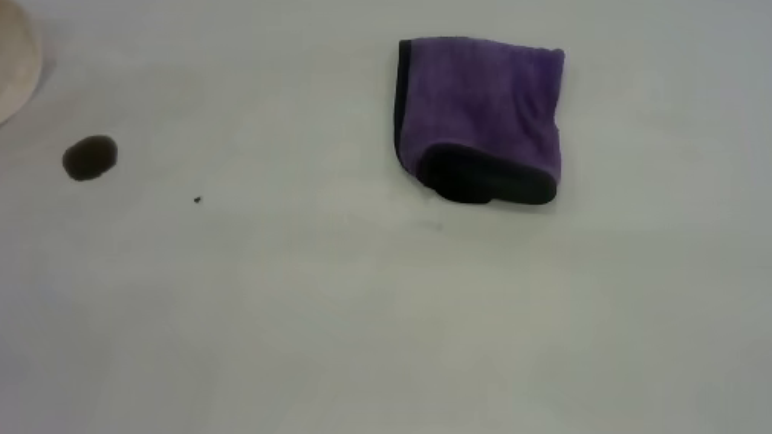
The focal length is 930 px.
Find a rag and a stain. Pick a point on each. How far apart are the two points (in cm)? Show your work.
Rag: at (482, 118), depth ≈ 58.6 cm
Stain: at (90, 158), depth ≈ 59.7 cm
Offset in the image plane ≈ 25.0 cm
Depth offset = 59.7 − 58.6 = 1.1 cm
Distance = √(offset in the image plane² + depth offset²) = √(25.0² + 1.1²) = 25.0 cm
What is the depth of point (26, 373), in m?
0.520
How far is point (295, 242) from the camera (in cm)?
55.8
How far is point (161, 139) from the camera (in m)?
0.603
